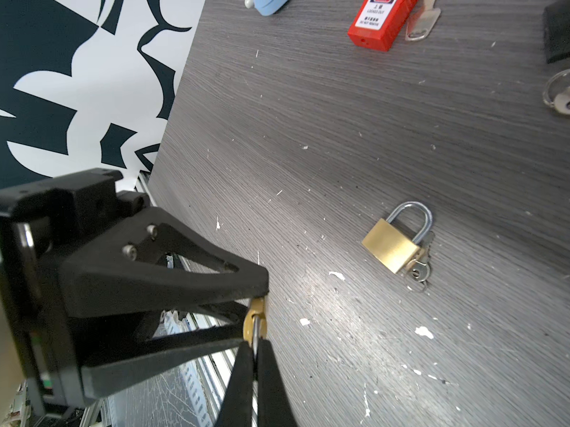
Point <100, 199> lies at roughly 4.0in from the camera.
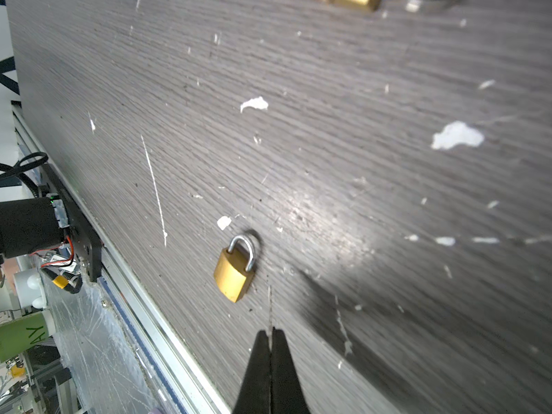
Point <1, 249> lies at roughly 9.7in from the camera.
